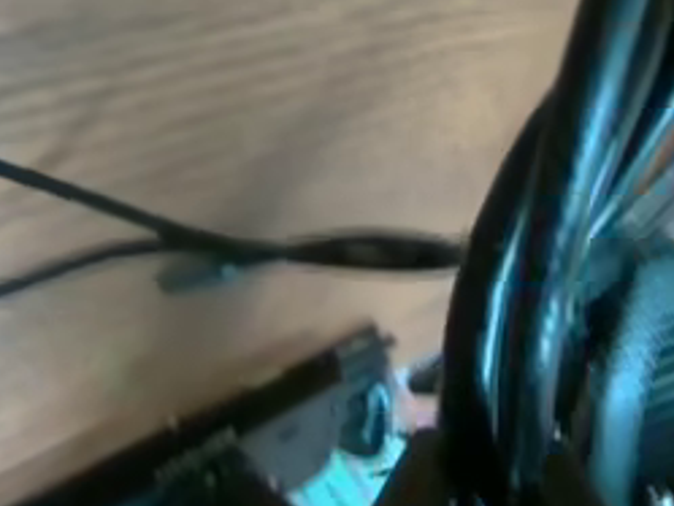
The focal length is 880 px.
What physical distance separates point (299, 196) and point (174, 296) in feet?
0.24

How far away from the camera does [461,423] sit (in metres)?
0.09

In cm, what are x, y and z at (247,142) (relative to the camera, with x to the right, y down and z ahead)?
(-3.6, -4.7, 37.6)

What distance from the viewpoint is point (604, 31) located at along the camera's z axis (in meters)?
0.08

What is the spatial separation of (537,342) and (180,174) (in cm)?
28.9

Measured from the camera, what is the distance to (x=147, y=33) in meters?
0.31

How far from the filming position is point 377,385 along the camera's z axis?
532 millimetres

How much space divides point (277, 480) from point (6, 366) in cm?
17.8

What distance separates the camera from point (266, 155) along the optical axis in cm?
38.9

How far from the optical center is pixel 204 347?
0.43 metres

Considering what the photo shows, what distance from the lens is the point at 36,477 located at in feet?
1.28

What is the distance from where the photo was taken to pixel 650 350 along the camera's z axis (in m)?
0.19

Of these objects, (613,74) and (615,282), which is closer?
(613,74)

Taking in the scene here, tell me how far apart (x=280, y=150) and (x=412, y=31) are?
89mm

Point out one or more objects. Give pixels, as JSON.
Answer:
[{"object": "cables", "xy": [591, 139]}]

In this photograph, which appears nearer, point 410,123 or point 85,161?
point 85,161

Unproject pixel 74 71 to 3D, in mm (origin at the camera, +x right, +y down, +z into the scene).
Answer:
(-83, -59, 300)

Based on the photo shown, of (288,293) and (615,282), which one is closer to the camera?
(615,282)
